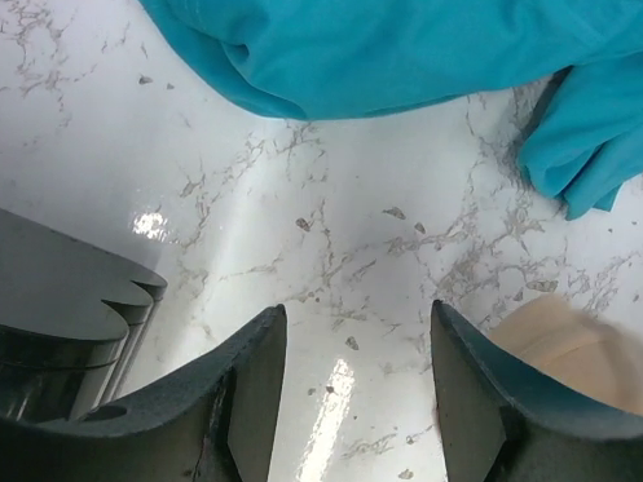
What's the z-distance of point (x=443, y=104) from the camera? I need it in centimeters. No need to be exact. 34 centimeters
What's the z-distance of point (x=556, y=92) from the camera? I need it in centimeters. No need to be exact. 32 centimeters
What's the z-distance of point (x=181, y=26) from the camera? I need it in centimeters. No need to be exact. 30 centimeters
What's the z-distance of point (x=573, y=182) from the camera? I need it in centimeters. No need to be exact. 34 centimeters
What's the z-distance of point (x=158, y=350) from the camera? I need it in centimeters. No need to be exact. 31 centimeters
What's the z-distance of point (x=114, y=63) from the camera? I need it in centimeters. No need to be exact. 30 centimeters
